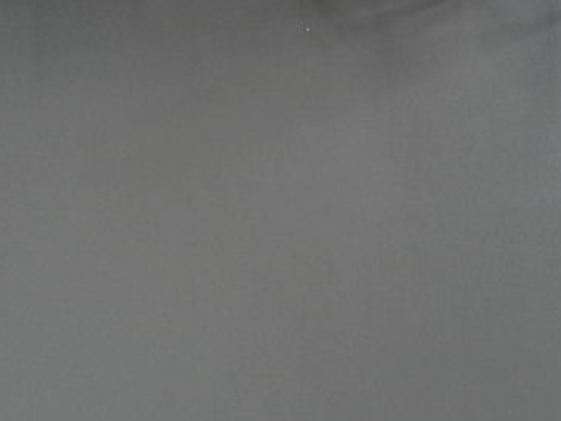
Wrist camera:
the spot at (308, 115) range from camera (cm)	38.0
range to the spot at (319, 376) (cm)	38.4
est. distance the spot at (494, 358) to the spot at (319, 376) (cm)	9.3
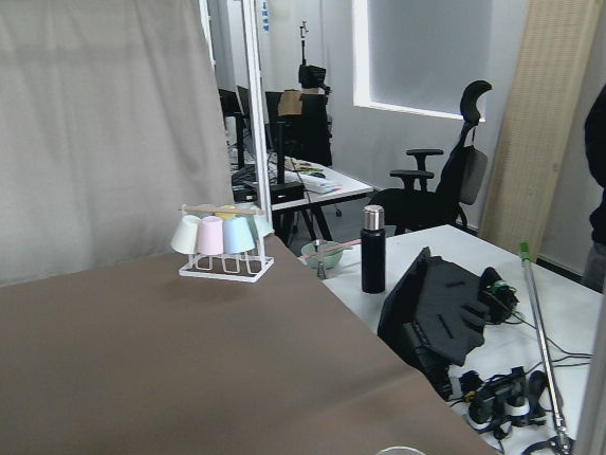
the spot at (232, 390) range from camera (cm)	86.3
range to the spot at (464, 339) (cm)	96.2
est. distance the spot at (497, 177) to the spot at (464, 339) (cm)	215.9
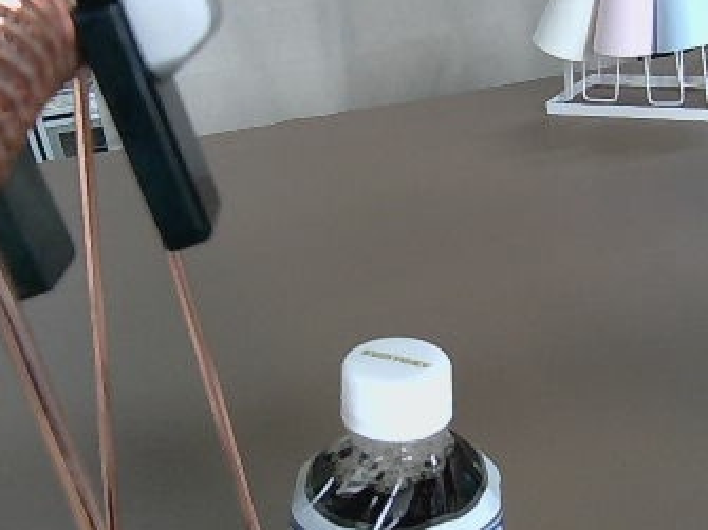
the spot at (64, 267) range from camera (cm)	15.4
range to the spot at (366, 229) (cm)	96.3
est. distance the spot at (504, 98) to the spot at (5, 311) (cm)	124.0
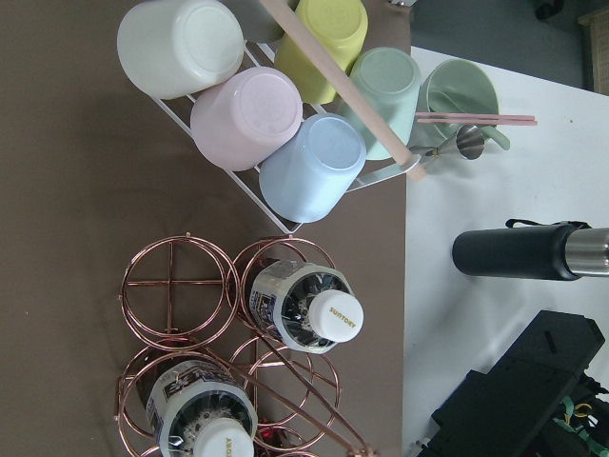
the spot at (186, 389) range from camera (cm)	28.1
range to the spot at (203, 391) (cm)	28.0
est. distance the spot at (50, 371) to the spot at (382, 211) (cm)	38.2
